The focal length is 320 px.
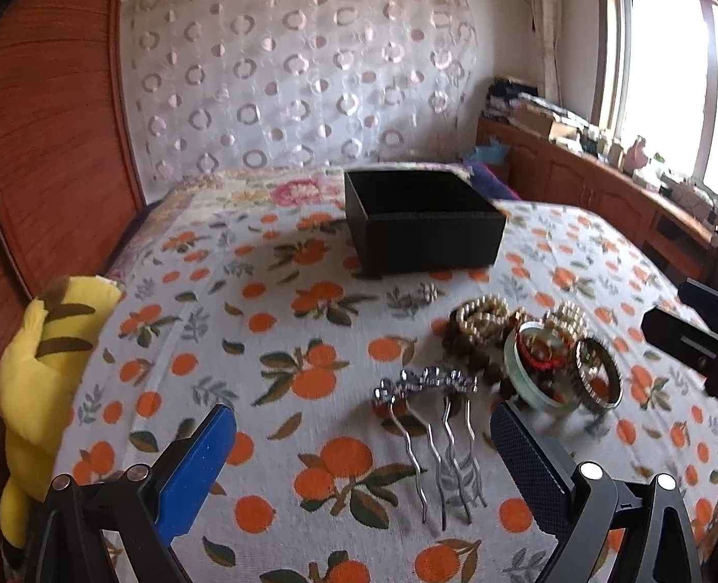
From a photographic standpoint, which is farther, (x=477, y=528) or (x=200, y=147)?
(x=200, y=147)

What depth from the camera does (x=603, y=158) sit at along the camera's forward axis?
1281 millimetres

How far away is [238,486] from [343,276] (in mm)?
188

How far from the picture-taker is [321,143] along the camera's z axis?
1956mm

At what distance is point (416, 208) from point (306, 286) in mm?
181

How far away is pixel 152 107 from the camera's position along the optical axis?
4.865ft

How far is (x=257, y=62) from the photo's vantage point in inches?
59.57

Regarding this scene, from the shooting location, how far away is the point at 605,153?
1.272m

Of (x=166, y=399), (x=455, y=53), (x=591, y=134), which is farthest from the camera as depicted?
(x=455, y=53)

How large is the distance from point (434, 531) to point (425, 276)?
20.4cm

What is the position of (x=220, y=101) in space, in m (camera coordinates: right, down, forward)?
(-0.877, -1.235, 1.614)

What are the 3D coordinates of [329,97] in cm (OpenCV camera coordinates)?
(-19.2, -126.5, 176.4)

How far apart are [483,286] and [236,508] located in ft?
0.824

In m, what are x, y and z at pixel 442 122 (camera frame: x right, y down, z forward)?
(0.582, -1.204, 1.953)

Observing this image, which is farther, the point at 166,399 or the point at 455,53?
the point at 455,53

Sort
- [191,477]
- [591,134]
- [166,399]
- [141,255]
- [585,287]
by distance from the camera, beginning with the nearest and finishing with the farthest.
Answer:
[191,477] → [166,399] → [585,287] → [141,255] → [591,134]

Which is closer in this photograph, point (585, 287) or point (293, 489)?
point (293, 489)

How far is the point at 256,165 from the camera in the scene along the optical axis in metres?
1.954

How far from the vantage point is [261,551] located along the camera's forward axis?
0.352 ft

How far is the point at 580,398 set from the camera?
15.5 centimetres

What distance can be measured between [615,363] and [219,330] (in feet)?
0.996

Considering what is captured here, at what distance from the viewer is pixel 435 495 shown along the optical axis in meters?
0.132

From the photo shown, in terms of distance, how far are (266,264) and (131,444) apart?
197 mm
